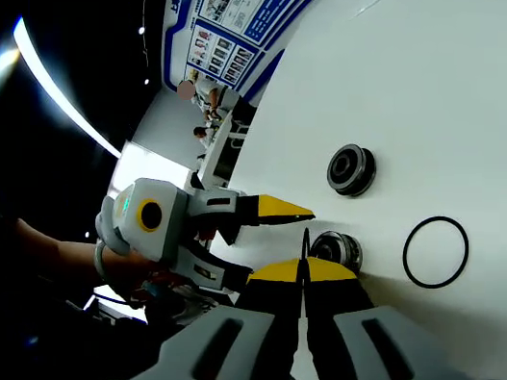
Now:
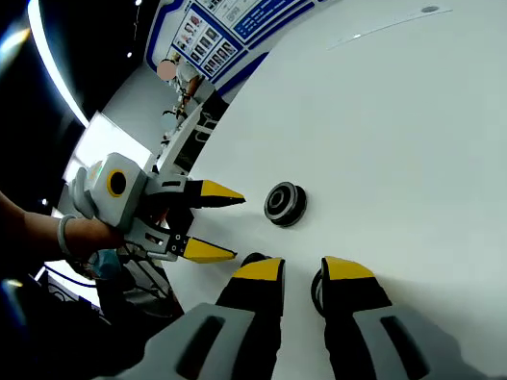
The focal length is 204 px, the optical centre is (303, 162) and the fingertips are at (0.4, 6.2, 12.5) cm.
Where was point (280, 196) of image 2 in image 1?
[345, 161]
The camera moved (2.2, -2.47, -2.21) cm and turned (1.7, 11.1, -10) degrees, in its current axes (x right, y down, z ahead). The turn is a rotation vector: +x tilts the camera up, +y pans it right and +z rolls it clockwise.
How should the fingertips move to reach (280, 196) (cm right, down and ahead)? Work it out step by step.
Same point in image 1: (345, 161)
Lens distortion: small
With the camera's turn undone = (345, 161) rotated by (-1.7, -11.1, 10) degrees = (304, 171)
Disparity in y = 171 - 196 = -25 px
Pixels from centre = 171 - 162 = 9 px
Depth = (focal length · move down - pixels from centre · move ahead) / disparity = (204 · (-2.47) - 9 · (-2.21)) / (-25) = (-503.88 - (-19.89)) / (-25) = -483.99 / (-25) = 19.4 cm
Right of the camera = (x - centre x) · depth / focal length = (280 - 303) · 19.4 / 204 = -2.2 cm
Down from the camera = (y - centre y) · depth / focal length = (196 - 162) · 19.4 / 204 = 3.2 cm
Offset = (right, down, depth) - fingertips = (-2.2, 3.2, 19.4) - (0.4, 6.2, 12.5) = (-2.6, -3.0, 6.9) cm
Would the fingertips close on that exact spot? no
